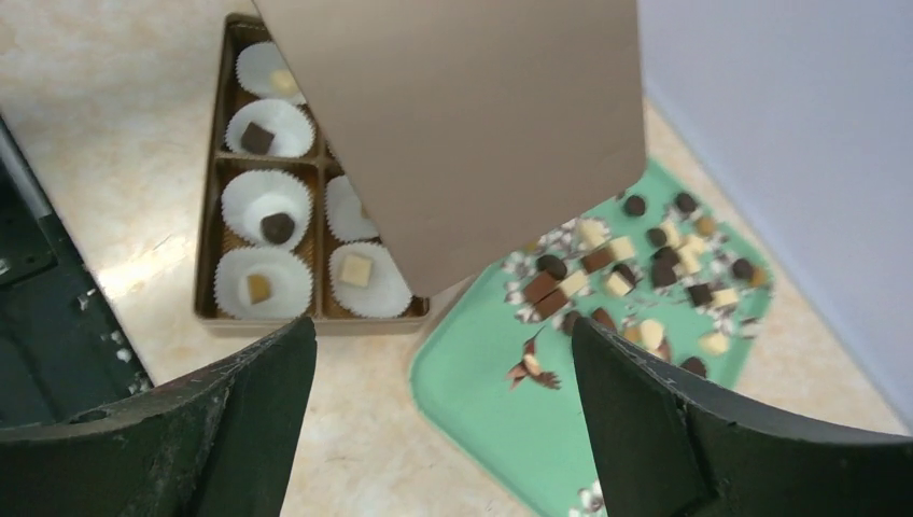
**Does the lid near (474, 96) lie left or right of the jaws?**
right

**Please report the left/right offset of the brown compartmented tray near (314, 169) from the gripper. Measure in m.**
0.135 left

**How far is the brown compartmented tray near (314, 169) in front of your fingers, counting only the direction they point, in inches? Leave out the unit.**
11.2

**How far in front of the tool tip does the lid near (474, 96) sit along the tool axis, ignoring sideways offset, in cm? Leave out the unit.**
14.7

